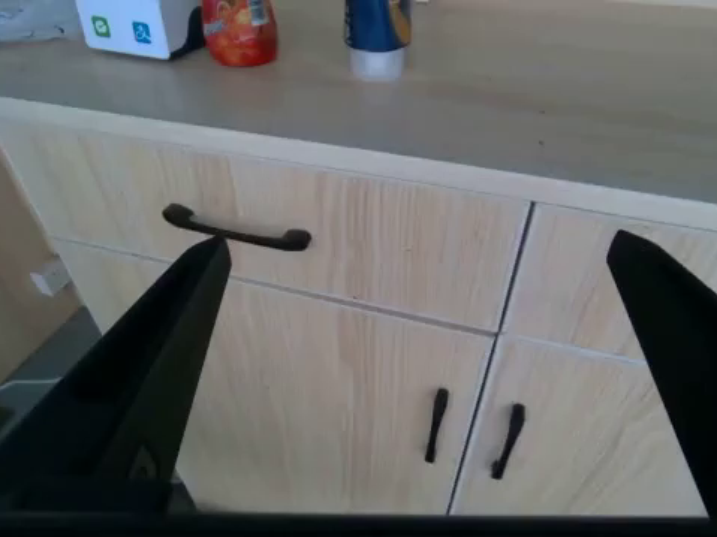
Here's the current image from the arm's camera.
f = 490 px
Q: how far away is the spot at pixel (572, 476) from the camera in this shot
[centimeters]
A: ~58.7 cm
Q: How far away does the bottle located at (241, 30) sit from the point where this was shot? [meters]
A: ~0.433 m
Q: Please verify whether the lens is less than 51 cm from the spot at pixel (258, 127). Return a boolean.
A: true
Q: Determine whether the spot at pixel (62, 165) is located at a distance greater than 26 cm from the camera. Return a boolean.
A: true
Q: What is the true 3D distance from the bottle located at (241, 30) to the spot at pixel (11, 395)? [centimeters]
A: ~123.0 cm
